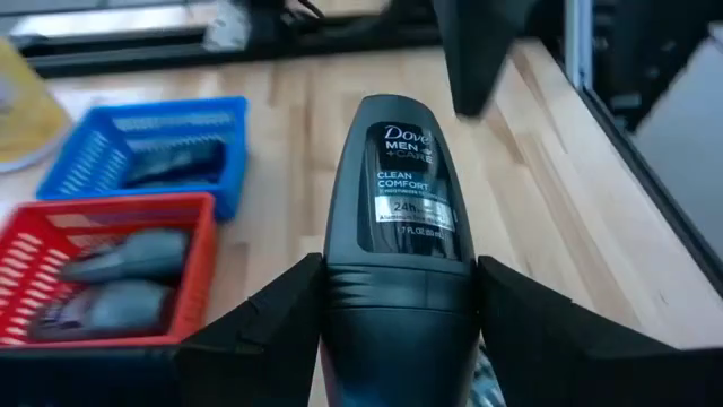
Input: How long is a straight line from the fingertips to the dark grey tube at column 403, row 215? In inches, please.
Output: 0.8
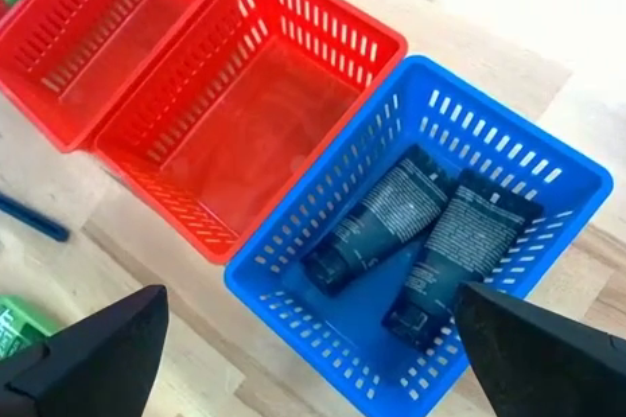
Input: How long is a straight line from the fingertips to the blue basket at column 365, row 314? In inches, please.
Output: 6.0
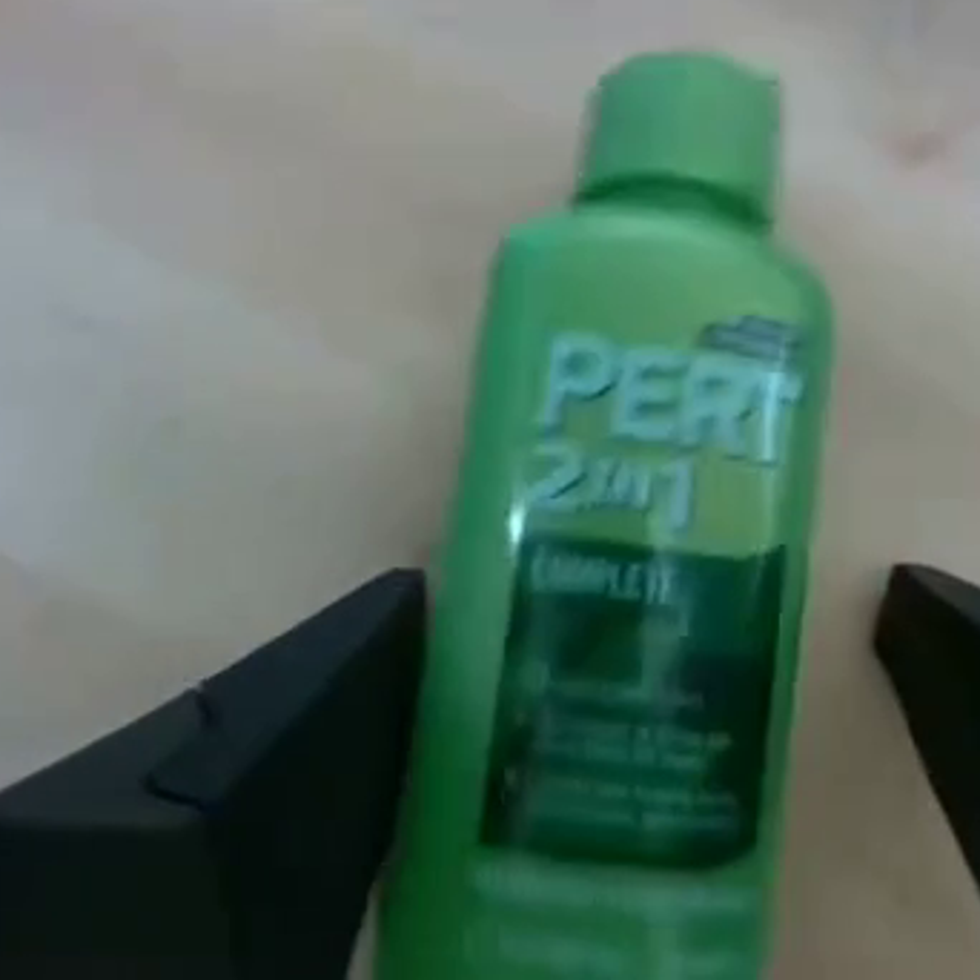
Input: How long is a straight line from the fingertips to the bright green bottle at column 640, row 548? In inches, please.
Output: 1.4
